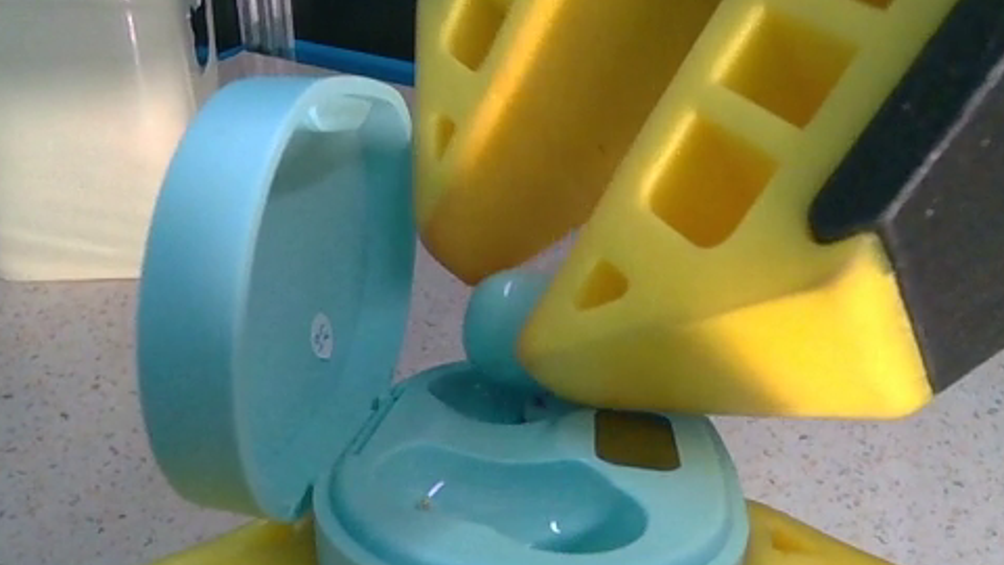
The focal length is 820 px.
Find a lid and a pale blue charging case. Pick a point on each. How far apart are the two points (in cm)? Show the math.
Lid: pixel (277, 277), depth ≈ 8.0 cm
Pale blue charging case: pixel (532, 555), depth ≈ 6.0 cm
Offset in the image plane ≈ 3.2 cm
Depth offset = 8.0 − 6.0 = 2.0 cm
Distance = √(offset in the image plane² + depth offset²) = √(3.2² + 2.0²) = 3.8 cm
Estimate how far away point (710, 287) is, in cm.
6.7
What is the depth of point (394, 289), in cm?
10.7
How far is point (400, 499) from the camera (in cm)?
6.9
